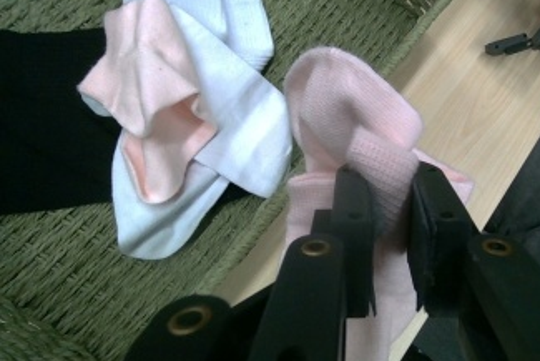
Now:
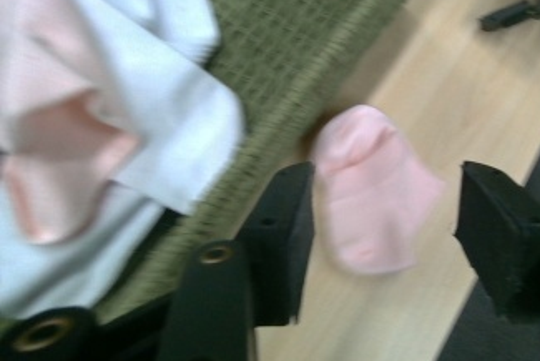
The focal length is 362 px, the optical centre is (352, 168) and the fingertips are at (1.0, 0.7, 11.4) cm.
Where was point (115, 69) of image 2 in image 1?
[201, 73]
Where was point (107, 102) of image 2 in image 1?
[200, 101]
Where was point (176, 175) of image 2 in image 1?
[241, 159]
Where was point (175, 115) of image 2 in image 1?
[240, 111]
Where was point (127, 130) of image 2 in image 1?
[209, 122]
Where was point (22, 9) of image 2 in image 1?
[145, 28]
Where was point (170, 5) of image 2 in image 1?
[237, 21]
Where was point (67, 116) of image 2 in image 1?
[172, 110]
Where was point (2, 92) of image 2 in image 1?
[144, 94]
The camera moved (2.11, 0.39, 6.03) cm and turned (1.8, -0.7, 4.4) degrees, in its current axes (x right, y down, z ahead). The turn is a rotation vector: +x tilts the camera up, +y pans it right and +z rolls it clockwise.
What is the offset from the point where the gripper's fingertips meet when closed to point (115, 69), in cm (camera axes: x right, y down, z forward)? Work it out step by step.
Same point in image 1: (201, 73)
Lens distortion: small
Corrected for the turn = (201, 73) rotated by (-1.8, 0.7, -4.4) degrees = (201, 97)
Parallax in x = 201 - 115 = 86 px
Pixels from centre = 201 - 352 = -151 px
Depth = (focal length * move right - pixels from centre * move ahead) / parallax = (362 * 2.11 - (-151) * 6.03) / 86 = (763.82 - (-910.53)) / 86 = 1674.35 / 86 = 19.5 cm
Right of the camera = (x - centre x) * depth / focal length = (115 - 352) * 19.5 / 362 = -12.8 cm
Down from the camera = (y - centre y) * depth / focal length = (69 - 168) * 19.5 / 362 = -5.3 cm
From the fingertips = (right, down, depth) - fingertips = (-12.8, -5.3, 19.5) - (1.0, 0.7, 11.4) = (-13.8, -6.0, 8.1) cm
Is that point where the fingertips would close? no
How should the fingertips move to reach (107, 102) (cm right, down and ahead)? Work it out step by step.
Same point in image 1: (200, 101)
Lens distortion: small
Corrected for the turn = (200, 101) rotated by (-1.8, 0.7, -4.4) degrees = (202, 125)
Parallax in x = 202 - 107 = 95 px
Pixels from centre = 202 - 352 = -150 px
Depth = (focal length * move right - pixels from centre * move ahead) / parallax = (362 * 2.11 - (-150) * 6.03) / 95 = (763.82 - (-904.5)) / 95 = 1668.32 / 95 = 17.6 cm
Right of the camera: about -12.1 cm
Down from the camera: about -3.2 cm
From the fingertips = (right, down, depth) - fingertips = (-12.1, -3.2, 17.6) - (1.0, 0.7, 11.4) = (-13.1, -3.9, 6.2) cm
Is that point where the fingertips would close? no
